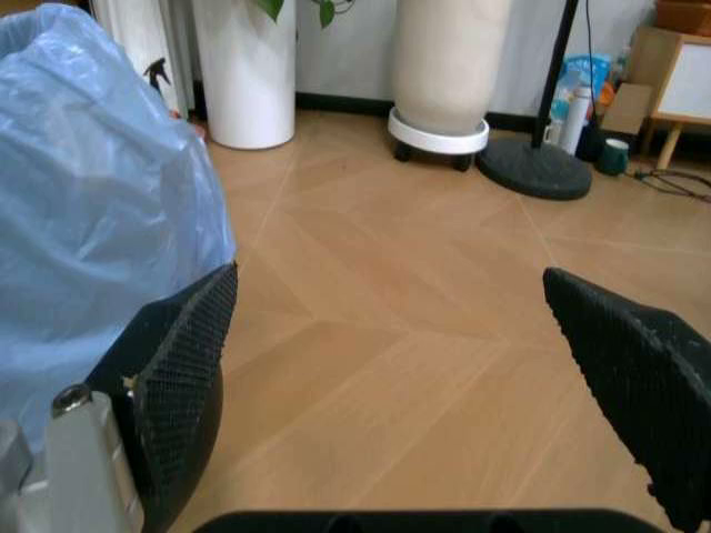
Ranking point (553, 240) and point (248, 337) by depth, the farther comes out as point (553, 240).
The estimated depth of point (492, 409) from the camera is 63 cm.
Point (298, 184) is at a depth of 119 cm.
